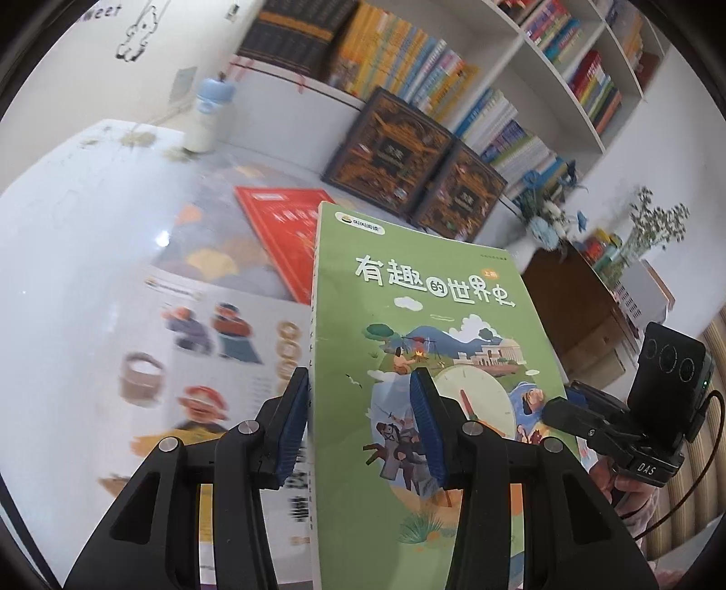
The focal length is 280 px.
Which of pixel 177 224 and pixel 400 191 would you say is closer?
pixel 177 224

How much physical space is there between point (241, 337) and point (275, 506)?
12.4 centimetres

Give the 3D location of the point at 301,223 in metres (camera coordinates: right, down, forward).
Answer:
(-0.078, -0.105, 0.352)

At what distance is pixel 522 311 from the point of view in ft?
0.63

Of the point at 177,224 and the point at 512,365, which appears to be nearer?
the point at 512,365

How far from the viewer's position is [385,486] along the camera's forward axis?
10.2cm

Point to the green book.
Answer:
(422, 363)

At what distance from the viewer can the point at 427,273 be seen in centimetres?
18.5

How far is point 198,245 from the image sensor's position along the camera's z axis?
0.817ft

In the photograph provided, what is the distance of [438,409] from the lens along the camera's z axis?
0.09 metres

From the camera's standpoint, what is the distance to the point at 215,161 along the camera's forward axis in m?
0.39

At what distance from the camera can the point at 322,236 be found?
17.1 cm

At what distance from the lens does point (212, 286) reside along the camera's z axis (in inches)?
8.27

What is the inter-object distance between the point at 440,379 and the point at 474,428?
67 mm

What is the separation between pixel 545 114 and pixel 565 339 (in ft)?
2.39

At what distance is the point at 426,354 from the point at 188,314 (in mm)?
171

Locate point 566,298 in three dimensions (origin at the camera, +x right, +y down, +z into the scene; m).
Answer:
(0.605, -0.014, 0.660)

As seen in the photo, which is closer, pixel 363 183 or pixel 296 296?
pixel 296 296
